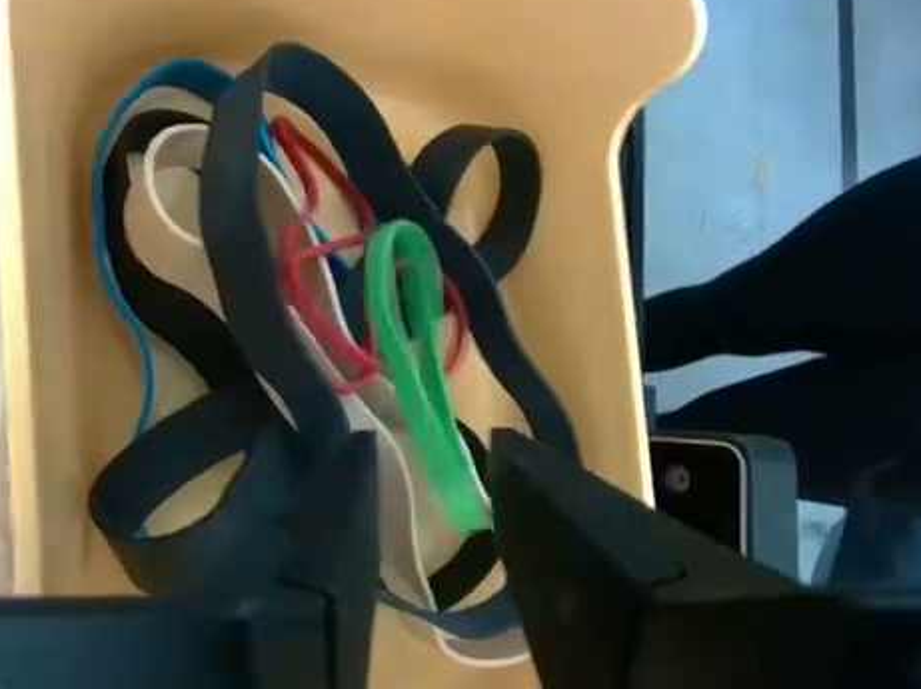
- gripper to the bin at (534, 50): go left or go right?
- Right
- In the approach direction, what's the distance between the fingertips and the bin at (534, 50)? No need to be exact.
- About 8 centimeters
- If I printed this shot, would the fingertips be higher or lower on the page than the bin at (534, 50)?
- Lower
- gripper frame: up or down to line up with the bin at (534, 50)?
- Up
